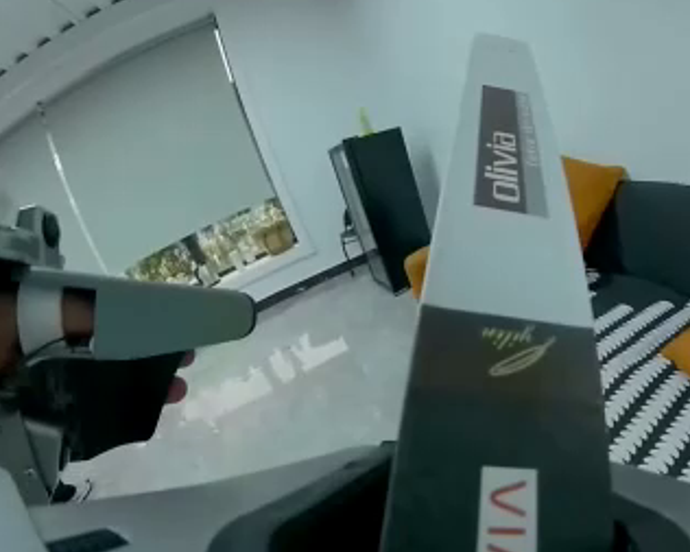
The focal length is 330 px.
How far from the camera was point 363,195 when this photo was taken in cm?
202.7

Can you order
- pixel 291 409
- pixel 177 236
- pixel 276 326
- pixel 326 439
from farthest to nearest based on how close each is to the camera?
pixel 177 236 > pixel 276 326 > pixel 291 409 > pixel 326 439

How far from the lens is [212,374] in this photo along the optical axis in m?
2.37

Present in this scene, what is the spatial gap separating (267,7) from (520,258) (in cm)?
337.8

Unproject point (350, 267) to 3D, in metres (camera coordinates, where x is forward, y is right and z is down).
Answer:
(3.043, 0.047, -0.078)

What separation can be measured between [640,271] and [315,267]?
102.63 inches

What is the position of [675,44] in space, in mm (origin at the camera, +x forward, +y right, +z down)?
(442, 744, -600)

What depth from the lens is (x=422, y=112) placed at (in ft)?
6.49

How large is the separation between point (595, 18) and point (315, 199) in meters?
2.48

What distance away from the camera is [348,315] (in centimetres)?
229.8

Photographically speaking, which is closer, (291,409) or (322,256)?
(291,409)

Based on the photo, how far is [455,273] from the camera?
0.244ft

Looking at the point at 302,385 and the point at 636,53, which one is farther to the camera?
the point at 302,385

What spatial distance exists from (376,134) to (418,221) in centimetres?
62.6

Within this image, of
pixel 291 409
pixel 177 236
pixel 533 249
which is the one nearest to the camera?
pixel 533 249

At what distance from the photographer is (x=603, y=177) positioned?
0.77 meters

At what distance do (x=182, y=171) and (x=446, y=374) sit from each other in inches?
127.80

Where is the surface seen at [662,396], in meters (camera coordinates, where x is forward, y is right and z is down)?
(0.408, 0.574, 0.234)

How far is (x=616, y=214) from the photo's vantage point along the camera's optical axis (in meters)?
0.77

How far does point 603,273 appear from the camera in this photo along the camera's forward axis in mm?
823

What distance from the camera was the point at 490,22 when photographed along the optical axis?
1074 millimetres

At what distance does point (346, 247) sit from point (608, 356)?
8.094 feet
